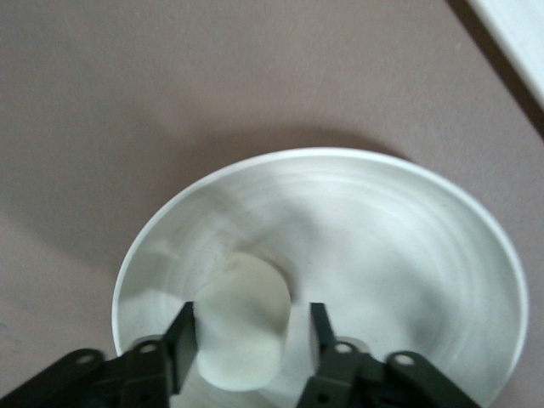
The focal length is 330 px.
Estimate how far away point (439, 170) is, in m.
0.156
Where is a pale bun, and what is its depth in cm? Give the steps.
Location: (242, 328)
Edge pixels: (242, 252), (242, 391)
Size in the image = 391 - 252 = 139 px
True size: about 6.1 cm
Depth = focal length * true size / size in the image = 330 * 6.1 / 139 = 14.5 cm
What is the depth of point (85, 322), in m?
0.195
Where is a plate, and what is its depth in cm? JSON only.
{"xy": [383, 247], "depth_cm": 16.2}
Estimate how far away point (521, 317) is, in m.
0.153
